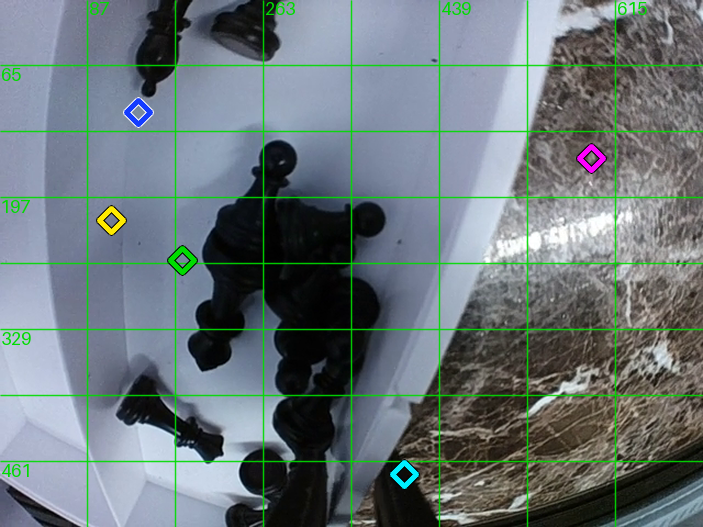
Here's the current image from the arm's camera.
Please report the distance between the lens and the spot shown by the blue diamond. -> 0.081 meters
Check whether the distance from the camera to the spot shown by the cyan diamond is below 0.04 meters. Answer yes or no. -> No
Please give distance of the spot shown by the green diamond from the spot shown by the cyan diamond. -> 0.077 meters
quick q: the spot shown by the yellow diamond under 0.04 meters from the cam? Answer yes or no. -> No
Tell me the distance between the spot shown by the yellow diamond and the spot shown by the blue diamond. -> 0.029 meters
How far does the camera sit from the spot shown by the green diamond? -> 0.096 meters
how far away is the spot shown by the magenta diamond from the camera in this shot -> 0.082 meters
